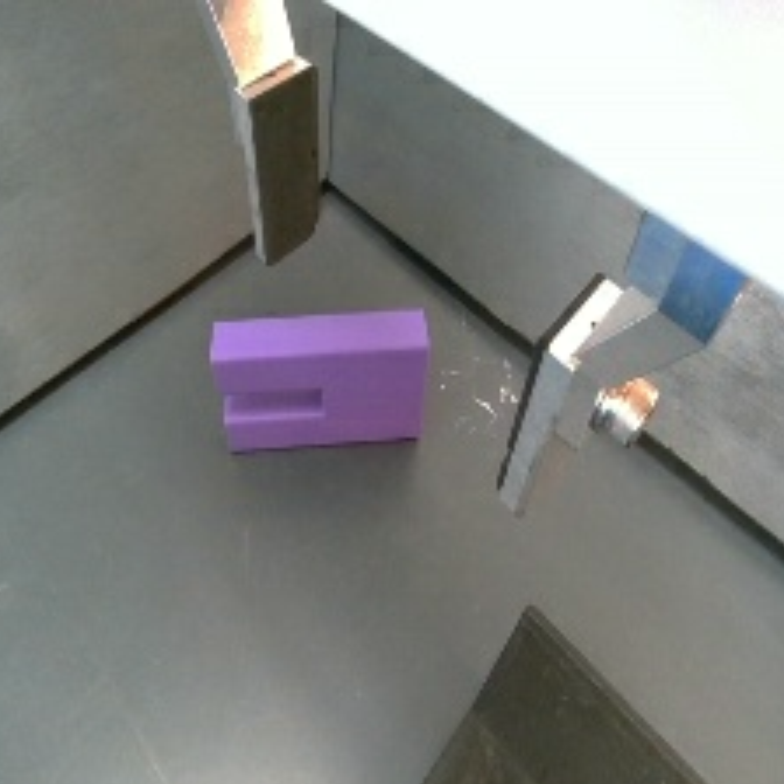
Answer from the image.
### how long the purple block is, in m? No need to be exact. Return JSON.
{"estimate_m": 0.10}

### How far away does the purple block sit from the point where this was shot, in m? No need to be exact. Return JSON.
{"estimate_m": 0.26}

